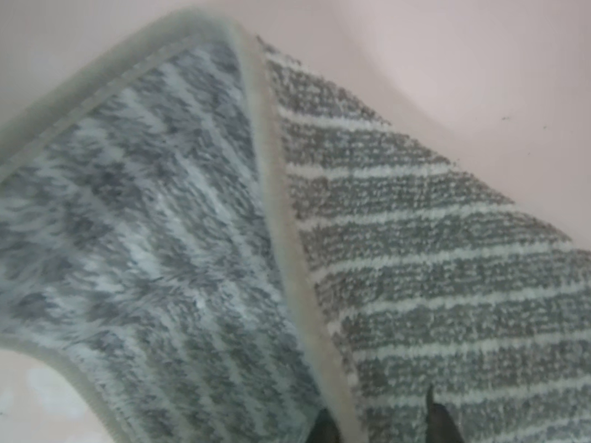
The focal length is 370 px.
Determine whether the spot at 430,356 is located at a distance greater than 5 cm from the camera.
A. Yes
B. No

A.

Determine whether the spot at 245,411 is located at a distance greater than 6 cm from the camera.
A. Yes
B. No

A.

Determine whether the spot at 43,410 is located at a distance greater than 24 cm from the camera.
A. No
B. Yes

A.

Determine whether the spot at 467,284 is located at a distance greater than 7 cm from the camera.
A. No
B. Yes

B.

